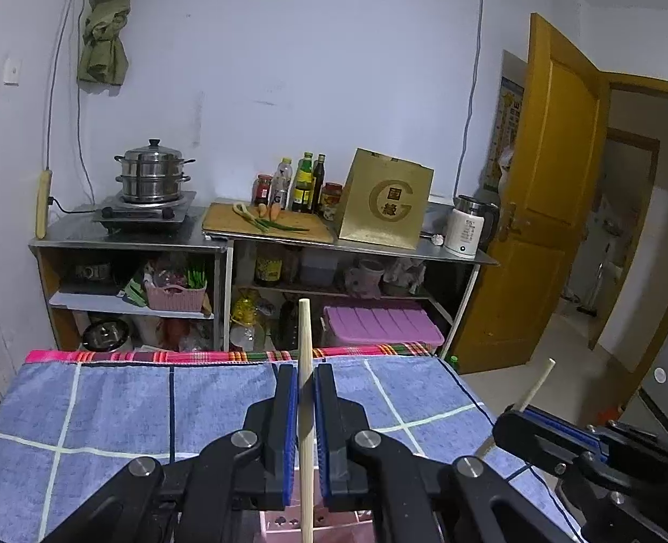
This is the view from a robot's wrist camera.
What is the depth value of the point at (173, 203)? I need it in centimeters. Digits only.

104.6

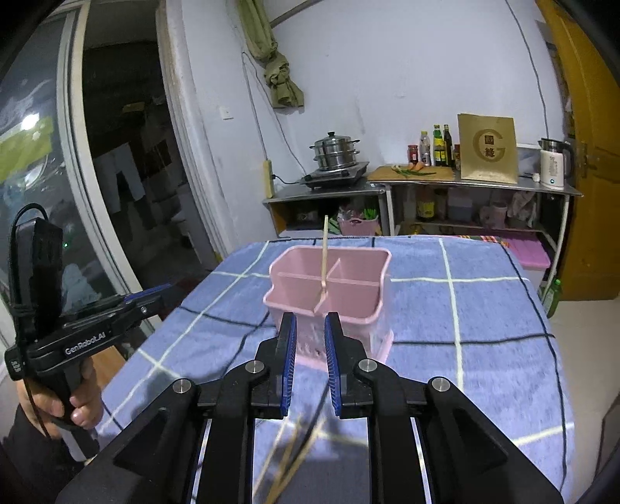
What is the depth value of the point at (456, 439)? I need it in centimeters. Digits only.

4.1

